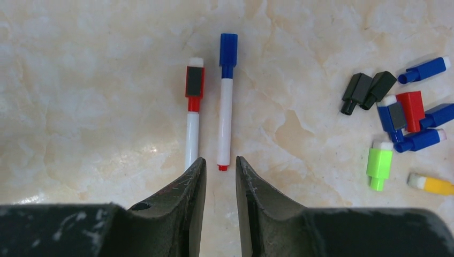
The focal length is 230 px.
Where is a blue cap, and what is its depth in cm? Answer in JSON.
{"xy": [229, 38], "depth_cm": 17.1}
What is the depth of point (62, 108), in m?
0.17
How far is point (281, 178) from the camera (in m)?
0.19
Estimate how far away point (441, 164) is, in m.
0.21
